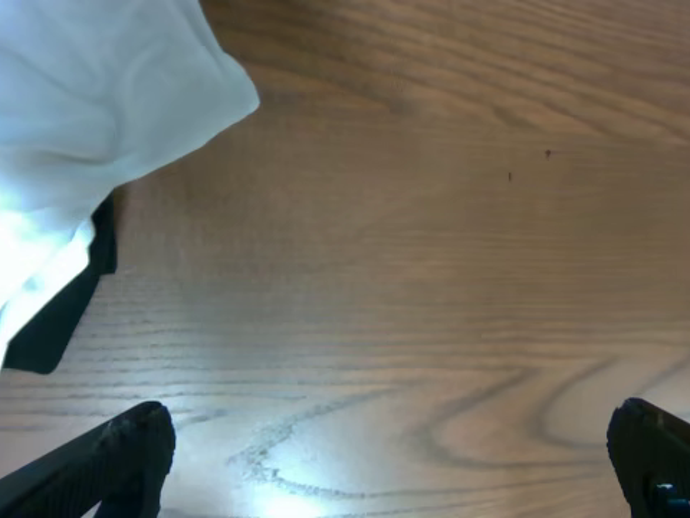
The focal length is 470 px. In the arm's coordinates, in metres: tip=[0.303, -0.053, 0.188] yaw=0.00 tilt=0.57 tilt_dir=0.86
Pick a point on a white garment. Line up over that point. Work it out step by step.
White garment: pixel (46, 144)
Spot straight below the gripper: (264, 303)
Gap right in the image ≈ -0.073 m
Gap up in the image ≈ 0.062 m
Image right, in the arm's axes = (cos(yaw), sin(yaw)) = (cos(0.00), sin(0.00)) = (1.000, 0.000)
Image up, in the arm's axes = (-sin(yaw), cos(yaw)) = (0.000, 1.000)
Move = gap right × image right + gap up × image up = -0.073 × (1.000, 0.000) + 0.062 × (0.000, 1.000) = (-0.073, 0.062) m
Goal = tip + move = (0.303, -0.053) + (-0.073, 0.062) = (0.230, 0.009) m
Distance to move = √((-0.073)² + 0.062²) = 0.096 m
Lined up to begin with (within 0.02 m)? 0.096 ≥ 0.02, so no
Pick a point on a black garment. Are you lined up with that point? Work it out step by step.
Black garment: pixel (63, 308)
Spot straight below the gripper: (264, 303)
Gap right in the image ≈ -0.094 m
Gap up in the image ≈ 0.007 m
Image right, in the arm's axes = (cos(yaw), sin(yaw)) = (cos(0.00), sin(0.00)) = (1.000, 0.000)
Image up, in the arm's axes = (-sin(yaw), cos(yaw)) = (0.000, 1.000)
Move = gap right × image right + gap up × image up = -0.094 × (1.000, 0.000) + 0.007 × (0.000, 1.000) = (-0.094, 0.007) m
Goal = tip + move = (0.303, -0.053) + (-0.094, 0.007) = (0.209, -0.046) m
Distance to move = √((-0.094)² + 0.007²) = 0.094 m
Lined up (within 0.02 m)? 0.094 ≥ 0.02, so no
